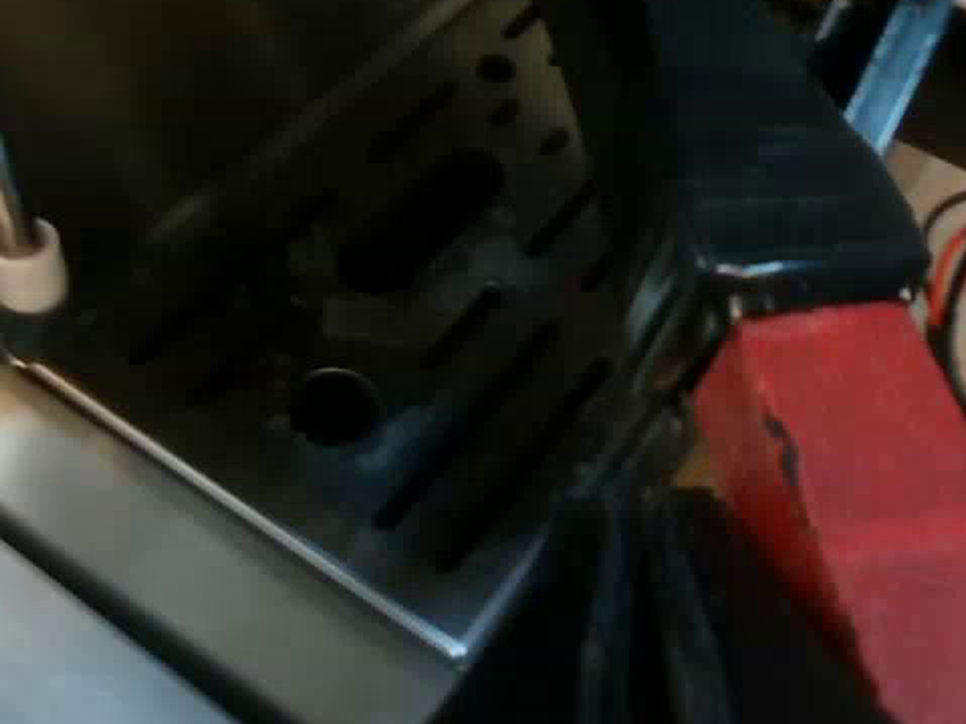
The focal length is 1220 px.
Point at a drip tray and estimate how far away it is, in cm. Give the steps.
Pixel: (372, 353)
Endpoints: (264, 169), (612, 431)
Span in the image = √((612 - 264)² + (431 - 169)²) = 436 px
True span ≈ 10.4 cm
Distance = focal length · true span / span in the image = 1220 · 10.4 / 436 = 29.1 cm
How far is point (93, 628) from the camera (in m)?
0.226
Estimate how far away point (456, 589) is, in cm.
23.9
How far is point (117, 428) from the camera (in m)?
0.245
